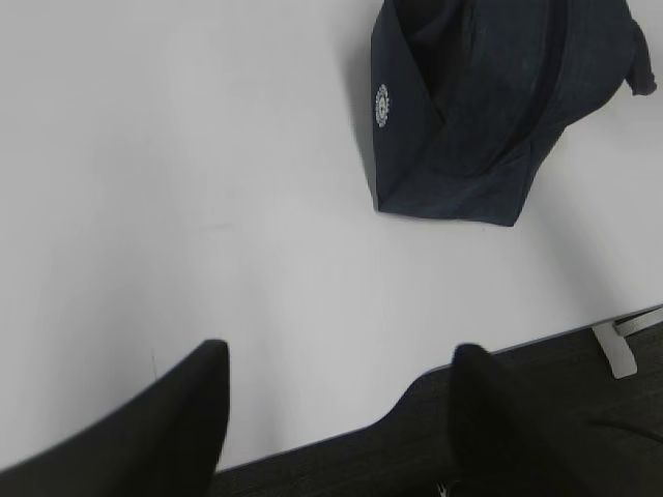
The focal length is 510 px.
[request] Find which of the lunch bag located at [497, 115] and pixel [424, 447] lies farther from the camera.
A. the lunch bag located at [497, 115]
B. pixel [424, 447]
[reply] B.
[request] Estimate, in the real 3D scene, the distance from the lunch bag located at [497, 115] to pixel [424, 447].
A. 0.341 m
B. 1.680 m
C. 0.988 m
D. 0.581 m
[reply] C.
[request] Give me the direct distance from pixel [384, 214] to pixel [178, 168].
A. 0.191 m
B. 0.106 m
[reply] A.
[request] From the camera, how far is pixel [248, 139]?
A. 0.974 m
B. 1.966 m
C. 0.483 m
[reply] C.
